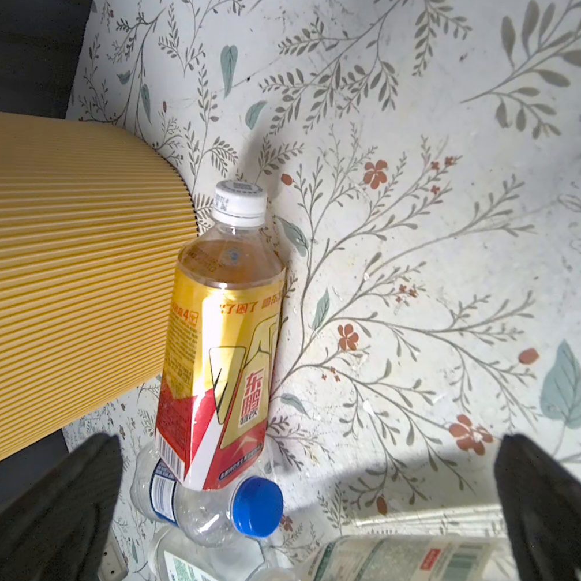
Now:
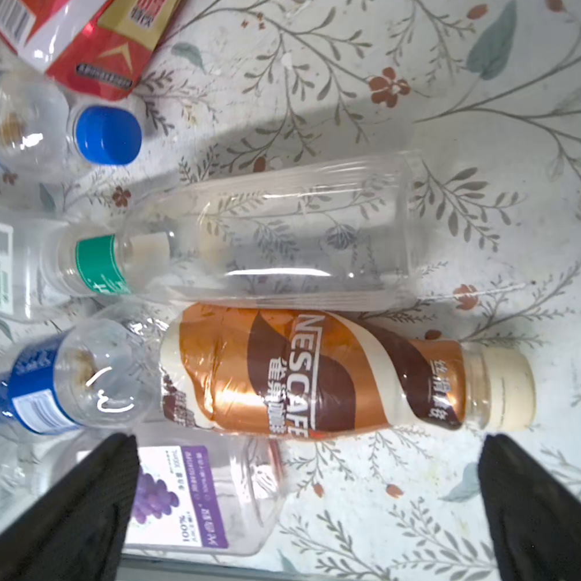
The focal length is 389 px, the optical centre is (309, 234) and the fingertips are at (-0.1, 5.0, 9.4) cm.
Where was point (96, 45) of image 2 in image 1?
[225, 459]
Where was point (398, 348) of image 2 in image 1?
out of view
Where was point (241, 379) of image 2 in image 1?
out of view
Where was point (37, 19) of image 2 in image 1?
[186, 463]
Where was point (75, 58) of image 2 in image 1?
[216, 473]
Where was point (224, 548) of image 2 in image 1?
out of view
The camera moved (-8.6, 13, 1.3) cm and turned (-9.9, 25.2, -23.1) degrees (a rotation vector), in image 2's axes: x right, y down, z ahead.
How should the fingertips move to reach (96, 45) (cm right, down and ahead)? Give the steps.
In image 1: (225, 459)
Lens distortion: small, but non-square pixels can throw off triangulation
Depth by eye ~ 19.2 cm
Right of the camera ~ -10.5 cm
Down from the camera ~ -8.8 cm
From the fingertips = (right, down, depth) - fingertips = (-10.5, -8.8, 19.2) - (-0.1, 5.0, 9.4) = (-10.4, -13.8, 9.8) cm
Between the fingers? no
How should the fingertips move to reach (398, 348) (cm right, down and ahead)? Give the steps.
In image 1: out of view, so can't triangulate
Depth by eye ~ 17.0 cm
Right of the camera ~ 3.9 cm
Down from the camera ~ 4.7 cm
From the fingertips = (right, down, depth) - fingertips = (3.9, 4.7, 17.0) - (-0.1, 5.0, 9.4) = (4.0, -0.3, 7.6) cm
Between the fingers? no
